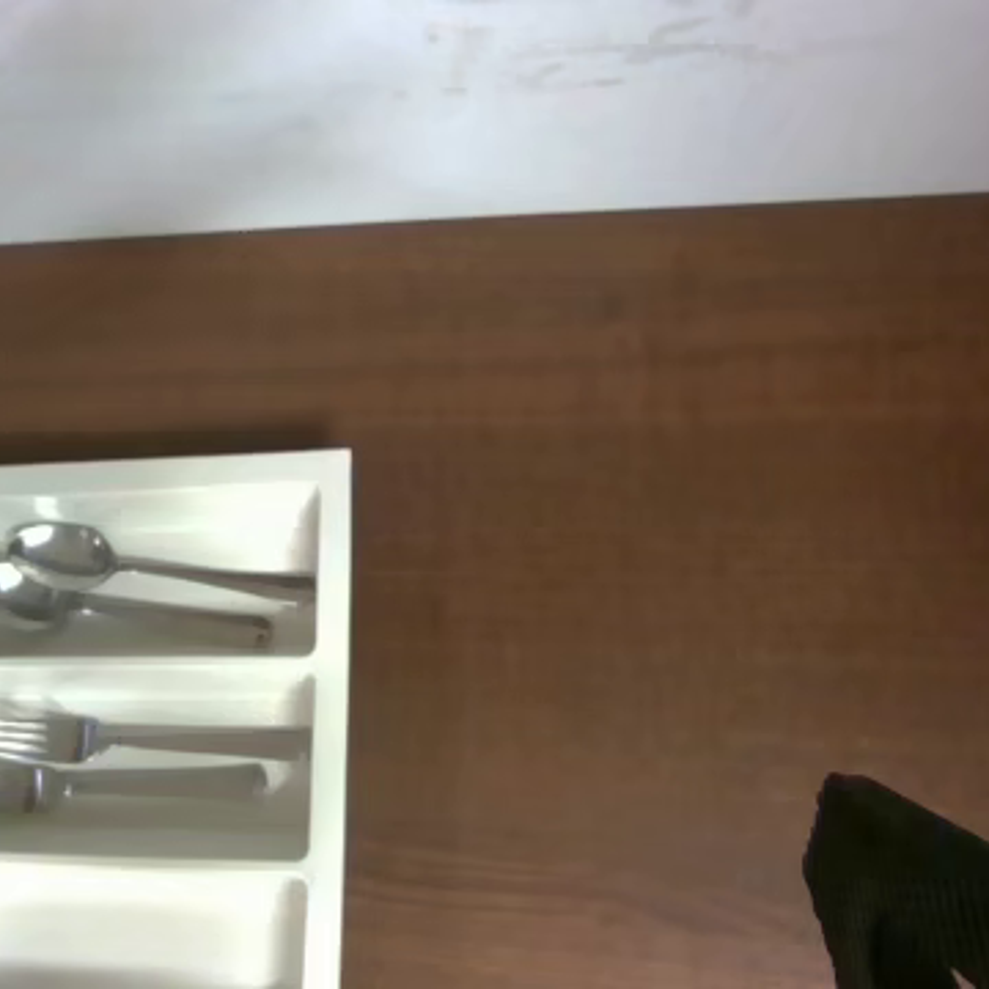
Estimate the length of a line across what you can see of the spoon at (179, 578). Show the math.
Actual span: about 18.1 cm
Edges: (8, 540), (295, 604)
Span in pixels = sqrt((295 - 8)^2 + (604 - 540)^2) = 294 px
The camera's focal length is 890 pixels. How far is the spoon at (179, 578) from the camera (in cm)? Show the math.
Depth = focal length * actual span / span in pixels = 890 * 18.1 / 294 = 54.8 cm
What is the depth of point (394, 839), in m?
0.480
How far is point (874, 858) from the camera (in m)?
0.082
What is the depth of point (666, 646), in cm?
48.8
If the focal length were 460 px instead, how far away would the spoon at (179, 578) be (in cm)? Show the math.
Depth = focal length * actual span / span in pixels = 460 * 18.1 / 294 = 28.3 cm
